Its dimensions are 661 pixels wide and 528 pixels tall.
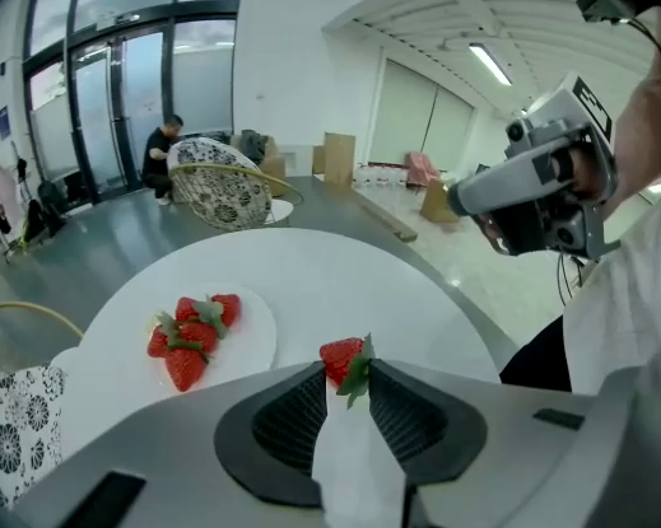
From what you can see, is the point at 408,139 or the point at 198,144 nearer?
the point at 198,144

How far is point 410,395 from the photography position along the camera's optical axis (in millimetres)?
69

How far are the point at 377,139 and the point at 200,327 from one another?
4145 mm

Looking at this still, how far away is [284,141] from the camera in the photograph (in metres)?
2.648

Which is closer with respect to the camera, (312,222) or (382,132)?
(312,222)

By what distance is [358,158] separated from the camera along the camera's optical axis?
336.3 cm

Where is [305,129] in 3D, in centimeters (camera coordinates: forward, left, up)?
(265.4, 41.6, 209.4)

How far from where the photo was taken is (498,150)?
3283 millimetres

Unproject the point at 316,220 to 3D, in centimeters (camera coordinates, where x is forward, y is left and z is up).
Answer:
(188.7, 14.0, 43.0)

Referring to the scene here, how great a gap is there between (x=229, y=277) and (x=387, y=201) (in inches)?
130.34

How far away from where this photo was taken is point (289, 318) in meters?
0.182

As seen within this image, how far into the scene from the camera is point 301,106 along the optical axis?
241.6 cm

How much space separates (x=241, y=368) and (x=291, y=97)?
332.7cm

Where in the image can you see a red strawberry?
(341, 360)

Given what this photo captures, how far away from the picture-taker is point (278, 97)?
2219 millimetres

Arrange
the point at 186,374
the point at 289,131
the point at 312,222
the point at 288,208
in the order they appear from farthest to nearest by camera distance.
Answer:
the point at 289,131 > the point at 312,222 > the point at 288,208 > the point at 186,374

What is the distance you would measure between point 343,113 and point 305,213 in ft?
7.016

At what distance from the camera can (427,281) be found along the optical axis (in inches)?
9.57
